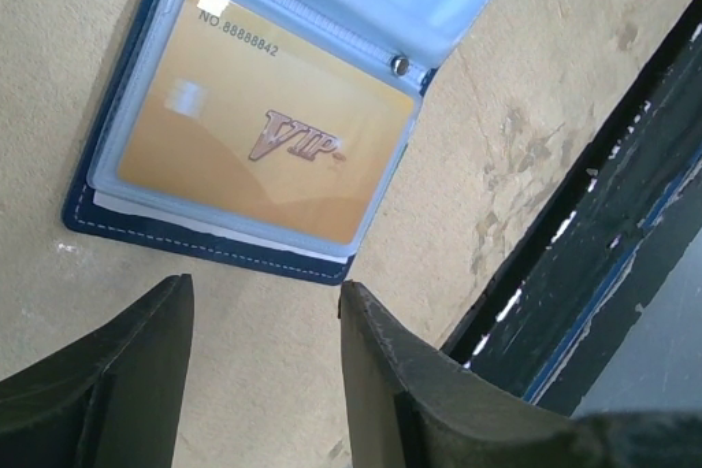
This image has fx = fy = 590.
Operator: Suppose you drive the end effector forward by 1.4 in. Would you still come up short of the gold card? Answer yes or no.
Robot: Yes.
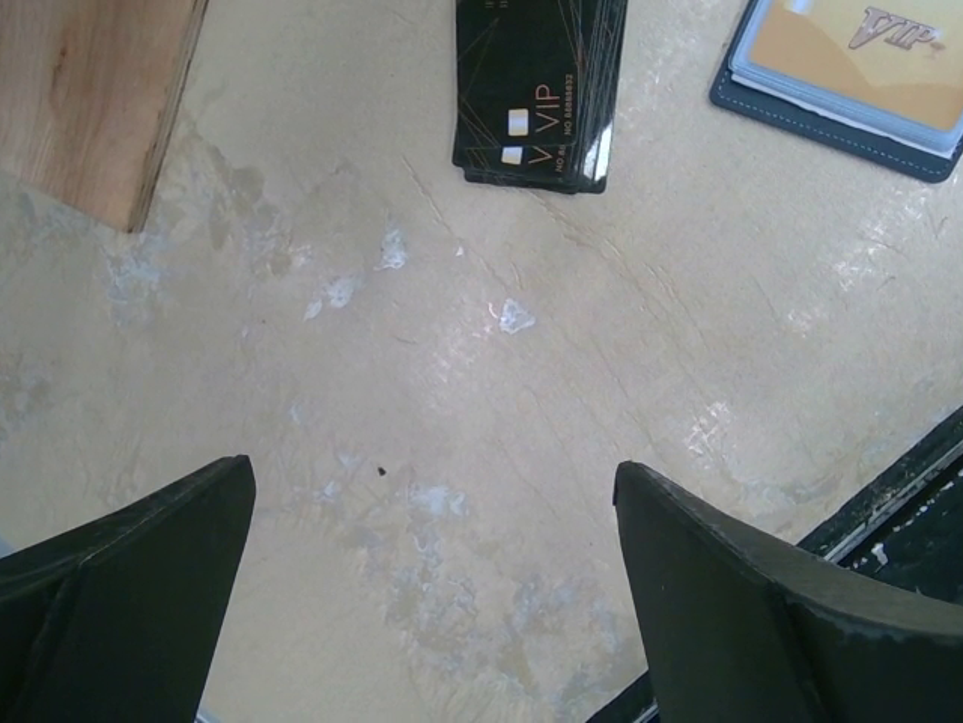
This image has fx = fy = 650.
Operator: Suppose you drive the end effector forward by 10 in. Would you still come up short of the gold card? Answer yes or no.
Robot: No.
